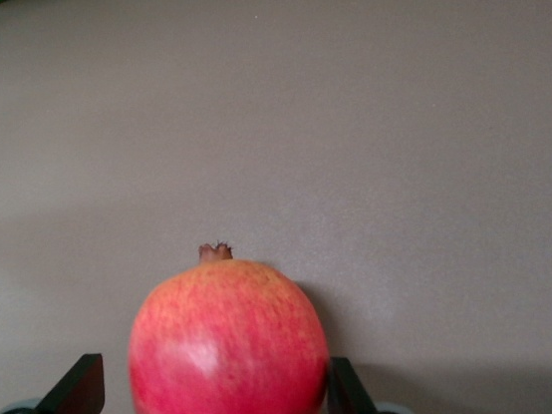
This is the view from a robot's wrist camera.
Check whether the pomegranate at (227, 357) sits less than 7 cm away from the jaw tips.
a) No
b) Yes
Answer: b
